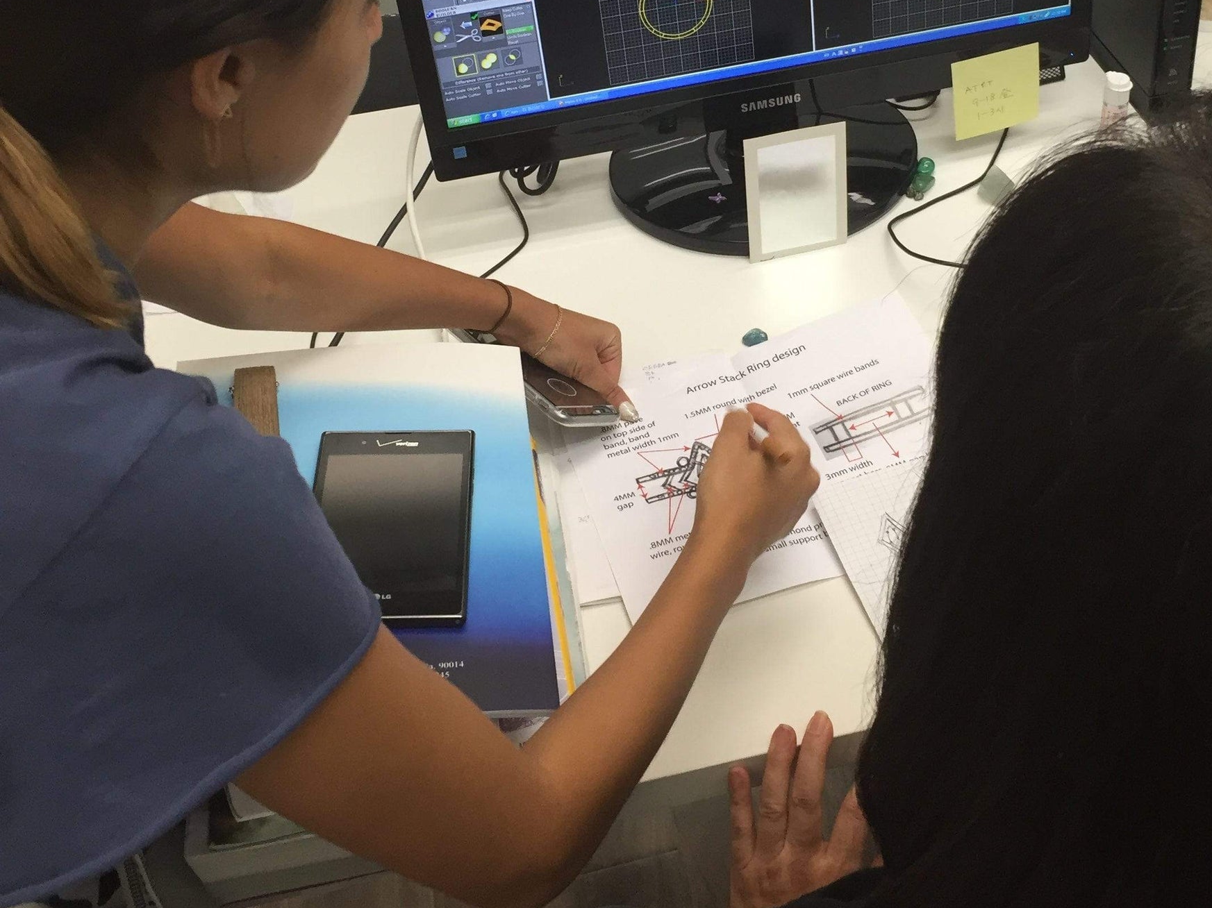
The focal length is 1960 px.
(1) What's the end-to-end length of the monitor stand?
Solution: 0.7 feet
